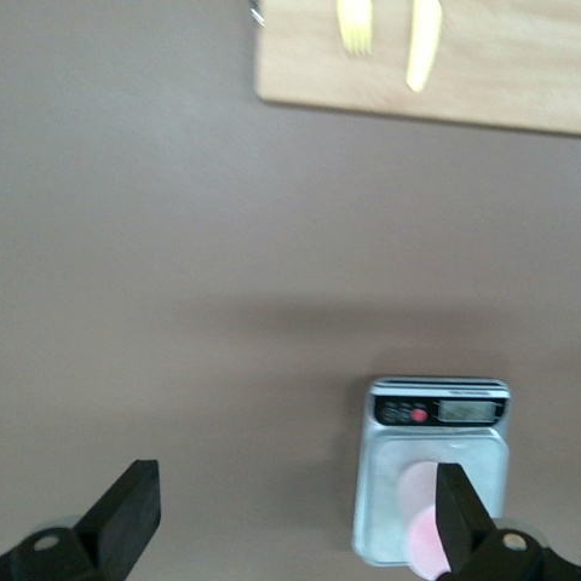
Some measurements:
How far laterally do the gripper fingers have to travel to be aligned with the scale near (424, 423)? In mm, please. Positive means right. Answer: 104
How far forward until the jaws are level with the scale? In mm, please. Answer: 295
